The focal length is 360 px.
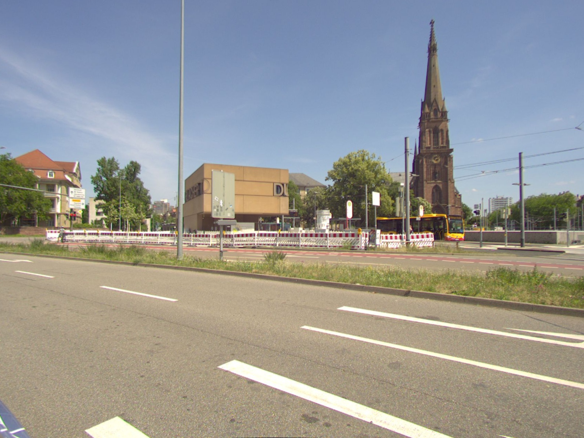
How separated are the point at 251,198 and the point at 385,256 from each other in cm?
2077

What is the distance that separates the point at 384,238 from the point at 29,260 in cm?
1941

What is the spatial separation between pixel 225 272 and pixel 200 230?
28.8m

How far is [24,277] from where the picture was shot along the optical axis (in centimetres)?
1083

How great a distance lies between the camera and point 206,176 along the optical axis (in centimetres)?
3516

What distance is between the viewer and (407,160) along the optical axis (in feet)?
78.1

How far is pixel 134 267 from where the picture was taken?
13.2 m

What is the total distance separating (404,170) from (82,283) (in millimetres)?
19635

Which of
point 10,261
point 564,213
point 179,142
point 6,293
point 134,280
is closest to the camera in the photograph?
point 6,293

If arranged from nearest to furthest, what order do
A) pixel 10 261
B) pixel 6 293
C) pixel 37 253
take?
pixel 6 293 < pixel 10 261 < pixel 37 253

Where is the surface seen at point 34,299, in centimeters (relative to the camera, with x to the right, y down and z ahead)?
(-539, 163, 739)

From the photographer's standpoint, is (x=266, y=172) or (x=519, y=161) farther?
(x=266, y=172)

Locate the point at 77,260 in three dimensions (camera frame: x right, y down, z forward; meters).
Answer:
(-9.50, 1.76, 15.74)

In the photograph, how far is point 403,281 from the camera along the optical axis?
8.10 metres

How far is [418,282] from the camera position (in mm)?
8508

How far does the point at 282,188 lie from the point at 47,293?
31.4 m

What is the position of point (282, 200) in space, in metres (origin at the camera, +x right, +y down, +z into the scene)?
(-1.04, -1.94, 38.55)

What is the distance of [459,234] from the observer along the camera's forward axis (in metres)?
38.8

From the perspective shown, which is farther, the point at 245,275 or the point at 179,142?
the point at 179,142

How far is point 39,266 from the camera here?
1407 centimetres

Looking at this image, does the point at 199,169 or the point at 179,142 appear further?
the point at 199,169

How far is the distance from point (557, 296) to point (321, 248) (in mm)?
16584

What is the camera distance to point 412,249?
24.1 metres
